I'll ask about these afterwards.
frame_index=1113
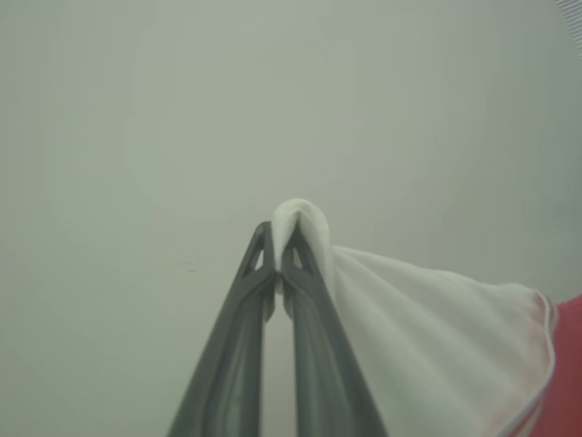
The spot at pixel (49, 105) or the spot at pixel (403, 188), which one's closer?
the spot at pixel (49, 105)
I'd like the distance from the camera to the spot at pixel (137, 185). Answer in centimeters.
33.4 cm
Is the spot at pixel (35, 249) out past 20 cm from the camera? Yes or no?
yes
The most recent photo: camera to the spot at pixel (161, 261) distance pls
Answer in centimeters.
33.8 cm
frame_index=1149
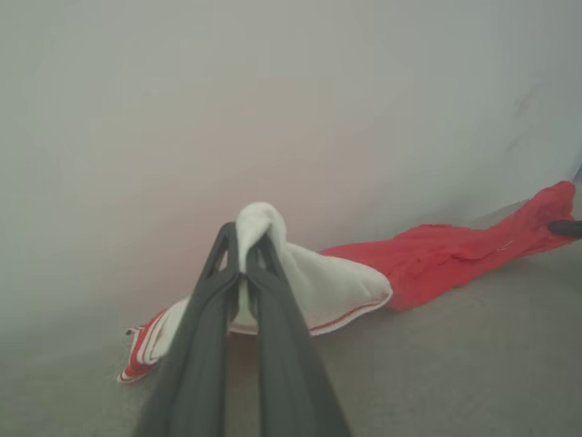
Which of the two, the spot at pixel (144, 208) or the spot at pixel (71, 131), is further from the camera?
the spot at pixel (144, 208)
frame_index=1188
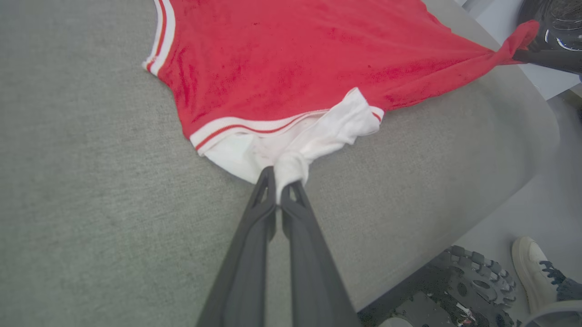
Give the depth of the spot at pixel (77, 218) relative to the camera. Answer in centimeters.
13.6 cm
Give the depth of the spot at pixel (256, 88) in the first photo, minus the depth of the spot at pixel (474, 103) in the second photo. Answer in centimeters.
-7.9 cm
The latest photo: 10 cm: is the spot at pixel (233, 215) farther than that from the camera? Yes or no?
yes
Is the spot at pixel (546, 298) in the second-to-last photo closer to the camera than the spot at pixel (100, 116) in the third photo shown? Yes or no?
no
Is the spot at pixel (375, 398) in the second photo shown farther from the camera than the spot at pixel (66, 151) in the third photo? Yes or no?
yes
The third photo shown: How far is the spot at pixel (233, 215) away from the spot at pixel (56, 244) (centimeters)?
10.8 cm
